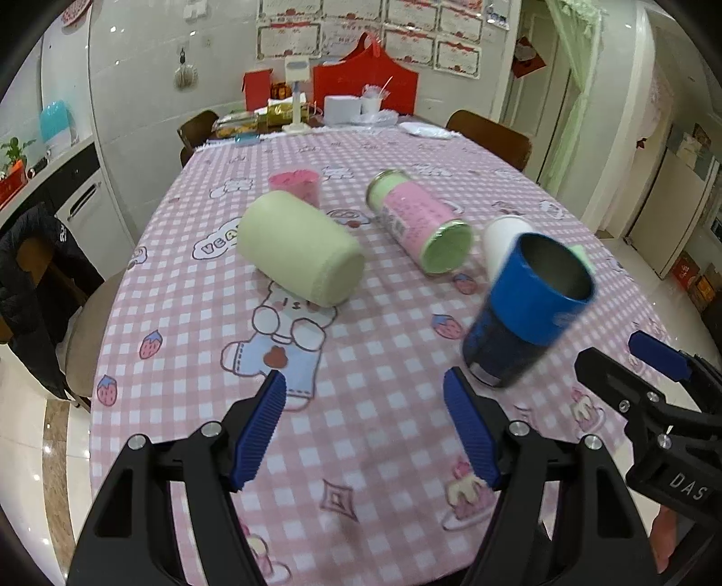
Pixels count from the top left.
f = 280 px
Work out how far point (x=434, y=89) is from point (x=305, y=183).
A. 6107 mm B. 1311 mm C. 607 mm D. 2829 mm
B
Estimate how far point (x=178, y=401) lies from point (x=245, y=365) in the physical scene.
A. 114 mm B. 197 mm C. 38 mm D. 66 mm
D
depth of point (x=305, y=183)
A. 277 mm B. 127 mm C. 1314 mm D. 603 mm
A
